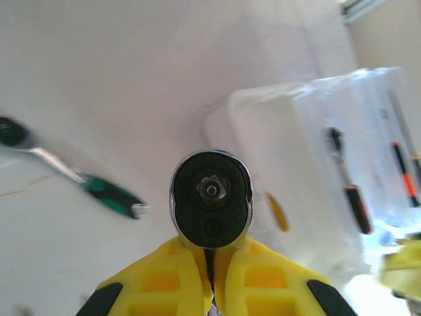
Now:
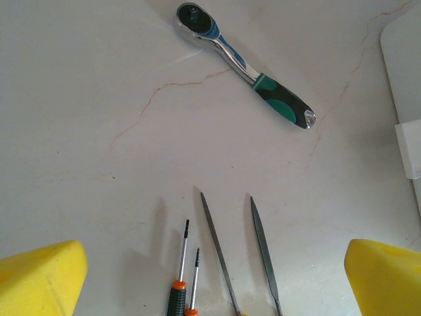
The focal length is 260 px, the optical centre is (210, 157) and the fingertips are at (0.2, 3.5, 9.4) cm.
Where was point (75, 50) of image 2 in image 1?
out of view
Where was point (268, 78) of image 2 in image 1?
[97, 180]
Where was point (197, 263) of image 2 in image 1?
out of view
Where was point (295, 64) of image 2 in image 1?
[129, 159]
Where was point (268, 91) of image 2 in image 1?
[98, 191]
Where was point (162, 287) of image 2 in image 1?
out of view
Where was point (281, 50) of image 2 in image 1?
[114, 147]
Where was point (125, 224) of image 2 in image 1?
out of view
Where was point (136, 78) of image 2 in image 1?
out of view
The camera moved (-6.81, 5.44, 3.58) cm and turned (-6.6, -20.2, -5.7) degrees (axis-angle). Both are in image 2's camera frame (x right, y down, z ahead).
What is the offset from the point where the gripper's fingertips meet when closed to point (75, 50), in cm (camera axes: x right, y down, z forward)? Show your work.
Same point in image 1: out of view, so can't triangulate
Depth: about 20.3 cm
Right of the camera: about -10.7 cm
Down from the camera: about -8.5 cm
From the fingertips = (right, down, depth) - fingertips = (-10.7, -8.5, 20.3) - (0.2, 3.5, 9.4) = (-10.9, -12.0, 10.9) cm
Is that point where the fingertips would close? no
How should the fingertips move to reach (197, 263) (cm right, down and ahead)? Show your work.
Same point in image 1: out of view, so can't triangulate
Depth: about 21.4 cm
Right of the camera: about -1.2 cm
Down from the camera: about 8.8 cm
From the fingertips = (right, down, depth) - fingertips = (-1.2, 8.8, 21.4) - (0.2, 3.5, 9.4) = (-1.4, 5.3, 12.0) cm
Is that point where the fingertips would close? no
